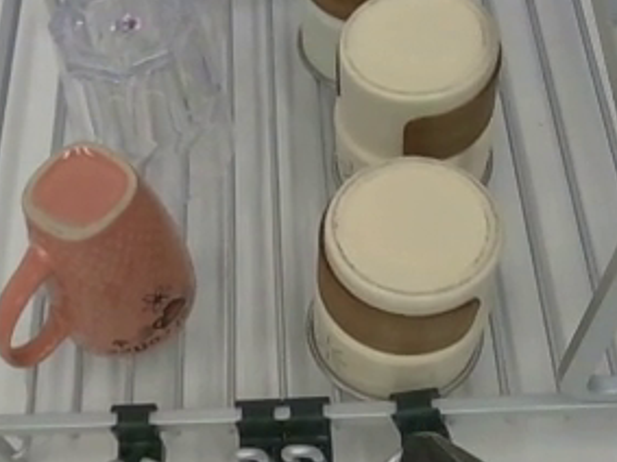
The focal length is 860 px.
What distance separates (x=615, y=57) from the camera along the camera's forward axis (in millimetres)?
265

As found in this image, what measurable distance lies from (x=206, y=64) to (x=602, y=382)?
22.0 centimetres

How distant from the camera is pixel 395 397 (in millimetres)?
347

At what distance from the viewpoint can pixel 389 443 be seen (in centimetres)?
40.7

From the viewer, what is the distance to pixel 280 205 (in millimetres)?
482

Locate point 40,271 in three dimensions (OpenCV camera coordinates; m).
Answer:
(-0.107, 0.016, 0.333)

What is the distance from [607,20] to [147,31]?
195 millimetres

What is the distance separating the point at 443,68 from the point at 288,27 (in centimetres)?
21.5

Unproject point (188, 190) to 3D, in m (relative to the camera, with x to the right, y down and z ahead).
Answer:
(-0.069, -0.023, 0.488)

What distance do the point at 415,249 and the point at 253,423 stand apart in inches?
3.81

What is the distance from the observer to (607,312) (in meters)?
0.281

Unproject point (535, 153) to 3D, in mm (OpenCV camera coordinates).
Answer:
(122, -41, 493)

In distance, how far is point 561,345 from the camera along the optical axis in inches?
16.89

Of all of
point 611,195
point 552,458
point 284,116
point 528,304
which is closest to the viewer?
point 552,458

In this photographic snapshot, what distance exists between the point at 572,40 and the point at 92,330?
13.27 inches

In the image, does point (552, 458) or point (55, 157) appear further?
point (552, 458)

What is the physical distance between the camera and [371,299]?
0.311m

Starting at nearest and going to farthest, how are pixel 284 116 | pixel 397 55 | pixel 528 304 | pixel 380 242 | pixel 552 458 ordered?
1. pixel 380 242
2. pixel 397 55
3. pixel 552 458
4. pixel 528 304
5. pixel 284 116

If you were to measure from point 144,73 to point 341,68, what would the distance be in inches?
3.30

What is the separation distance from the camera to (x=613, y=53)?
0.869ft

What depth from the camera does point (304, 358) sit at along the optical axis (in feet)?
1.418

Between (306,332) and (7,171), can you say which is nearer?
(306,332)

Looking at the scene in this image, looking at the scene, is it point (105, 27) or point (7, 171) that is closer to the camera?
point (105, 27)
